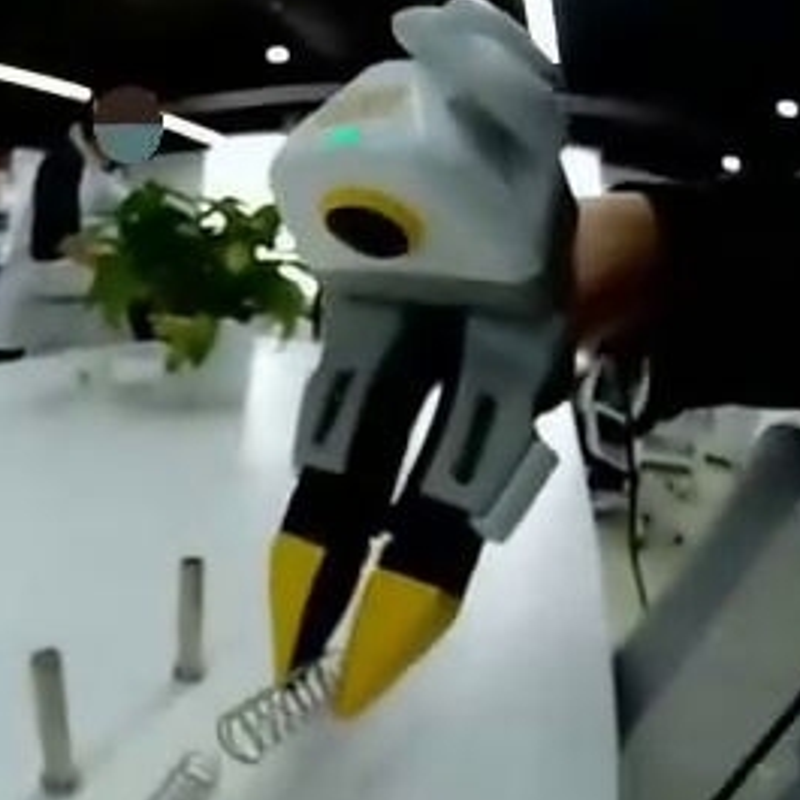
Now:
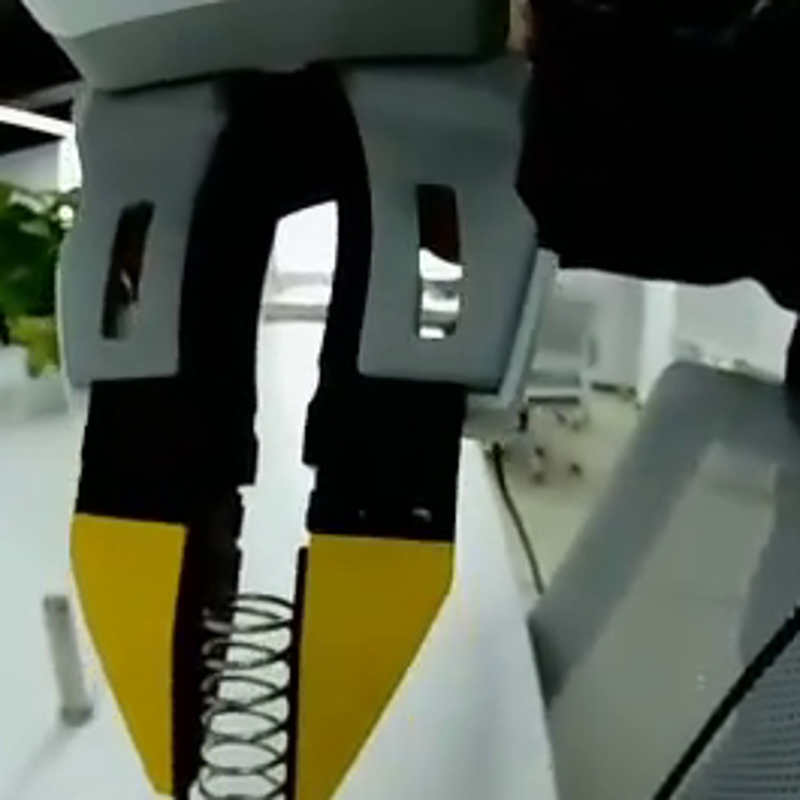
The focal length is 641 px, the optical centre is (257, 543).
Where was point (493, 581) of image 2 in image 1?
[587, 614]
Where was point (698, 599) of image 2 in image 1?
[771, 641]
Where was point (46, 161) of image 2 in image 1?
[197, 167]
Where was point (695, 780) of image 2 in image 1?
[747, 795]
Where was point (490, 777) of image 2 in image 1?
[561, 782]
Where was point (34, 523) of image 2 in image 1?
[162, 504]
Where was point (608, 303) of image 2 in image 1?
hidden
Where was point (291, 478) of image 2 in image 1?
hidden
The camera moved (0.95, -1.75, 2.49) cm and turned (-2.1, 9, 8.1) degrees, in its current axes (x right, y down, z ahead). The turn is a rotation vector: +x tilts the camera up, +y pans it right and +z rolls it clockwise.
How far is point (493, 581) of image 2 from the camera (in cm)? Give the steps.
Match in image 1: (587, 614)
Lens distortion: too large to triangulate
Depth by eye ≈ 37.6 cm
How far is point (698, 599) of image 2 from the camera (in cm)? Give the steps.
Match in image 1: (771, 641)
Lens distortion: too large to triangulate
Depth by eye ≈ 20.9 cm
